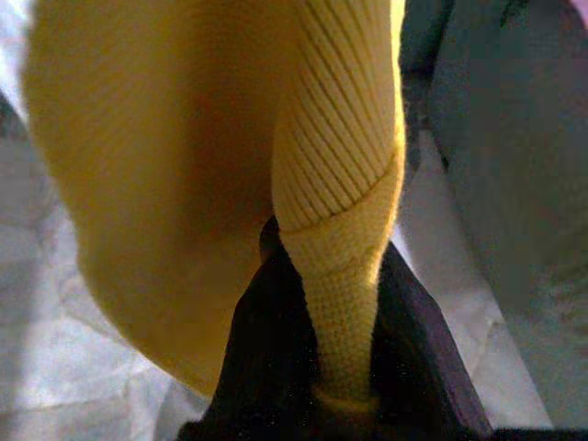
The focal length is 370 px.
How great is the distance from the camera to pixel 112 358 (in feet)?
2.144

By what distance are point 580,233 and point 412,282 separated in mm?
425

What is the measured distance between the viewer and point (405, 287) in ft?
0.199

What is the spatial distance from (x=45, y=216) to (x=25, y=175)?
0.123 m

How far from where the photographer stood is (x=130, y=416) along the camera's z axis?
2.017 ft

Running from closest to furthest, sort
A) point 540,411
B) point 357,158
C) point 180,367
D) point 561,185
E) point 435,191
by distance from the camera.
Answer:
point 357,158
point 180,367
point 561,185
point 540,411
point 435,191

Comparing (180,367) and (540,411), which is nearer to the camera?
(180,367)

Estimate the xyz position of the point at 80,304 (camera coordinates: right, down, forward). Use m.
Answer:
(-0.395, 0.167, 0.695)

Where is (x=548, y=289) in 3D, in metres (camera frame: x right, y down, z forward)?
(0.318, 0.092, 0.453)

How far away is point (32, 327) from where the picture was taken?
0.678 meters

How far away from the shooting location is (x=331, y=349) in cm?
5.6

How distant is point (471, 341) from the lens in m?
0.663

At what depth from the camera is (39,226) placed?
77.0 cm

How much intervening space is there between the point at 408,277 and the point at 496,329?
2.369 feet

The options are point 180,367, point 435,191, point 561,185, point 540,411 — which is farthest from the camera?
point 435,191

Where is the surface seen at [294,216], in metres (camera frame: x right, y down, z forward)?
(0.000, 0.000, 0.056)

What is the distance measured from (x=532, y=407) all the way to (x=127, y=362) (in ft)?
2.295

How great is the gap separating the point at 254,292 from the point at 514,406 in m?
0.744

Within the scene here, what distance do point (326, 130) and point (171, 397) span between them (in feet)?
2.262

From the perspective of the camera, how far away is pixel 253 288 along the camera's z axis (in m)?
0.066

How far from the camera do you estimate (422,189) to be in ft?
2.615

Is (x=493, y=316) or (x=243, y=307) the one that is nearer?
(x=243, y=307)

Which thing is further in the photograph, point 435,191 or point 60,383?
point 435,191
